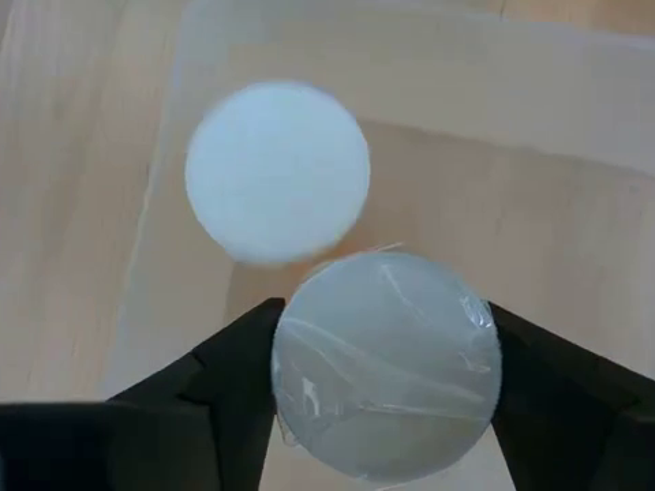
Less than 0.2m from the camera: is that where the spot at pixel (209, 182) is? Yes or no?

Yes.

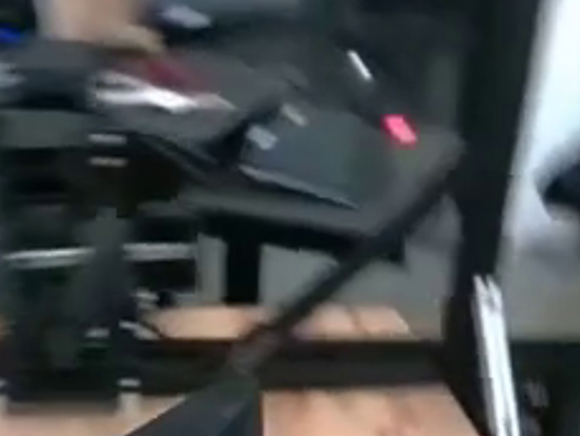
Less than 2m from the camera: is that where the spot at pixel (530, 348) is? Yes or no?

Yes.

